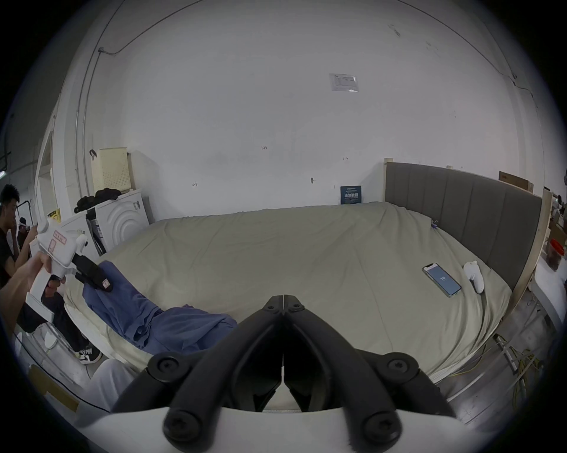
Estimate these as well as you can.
Query: how far away is point column 396, row 271 from the camera in this shot
Use cm. No need to be exact. Tell me briefly.
Result: I'd say 43 centimeters.
Query: Point column 386, row 259 vs point column 361, row 324: is the first one nearer the camera? True or false?
Result: False.
Query: From where this photo was taken, how far away is point column 402, row 100? Use cm. No need to be exact. Tell me briefly.
Result: 90 centimeters.
Query: Can you tell how far point column 250, row 128 is from the camera? Use cm. No need to be exact. Tell me briefly.
Result: Depth: 111 centimeters.
